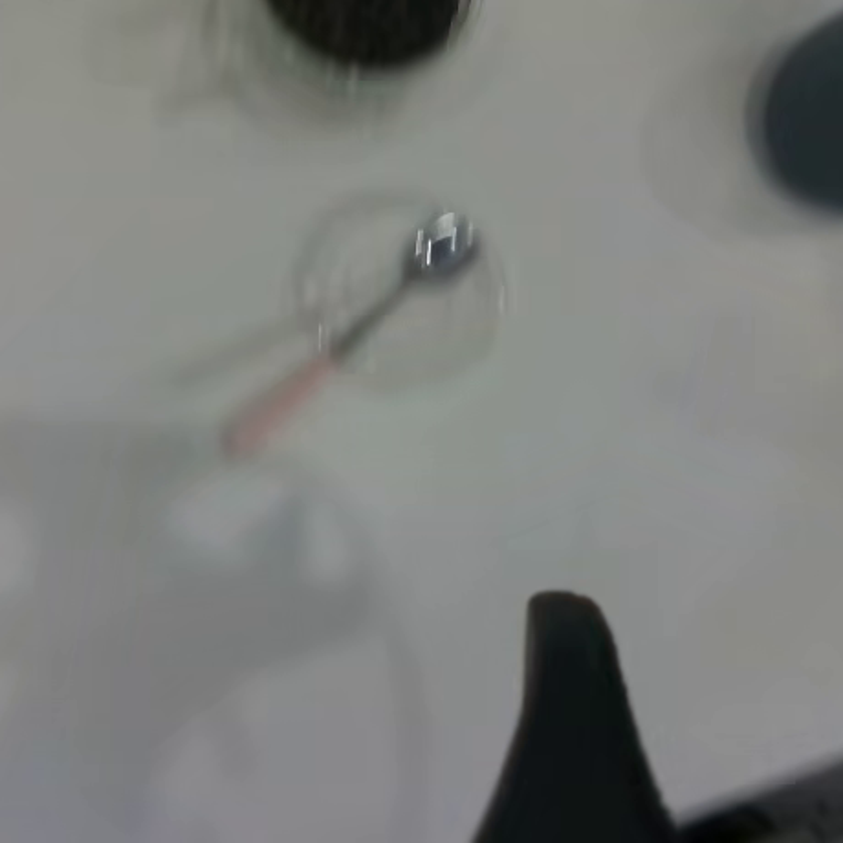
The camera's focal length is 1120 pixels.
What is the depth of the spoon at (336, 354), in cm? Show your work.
Real size ≈ 14.4 cm
Edge pixels: (235, 456), (470, 221)
Apparent size = √((470 − 235)² + (456 − 221)²) = 332 px
Distance = focal length × real size ÷ apparent size = 1120 × 14.4 ÷ 332 = 48.6 cm
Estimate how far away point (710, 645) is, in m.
0.507
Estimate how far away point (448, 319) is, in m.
0.488
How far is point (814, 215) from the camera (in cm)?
52.2
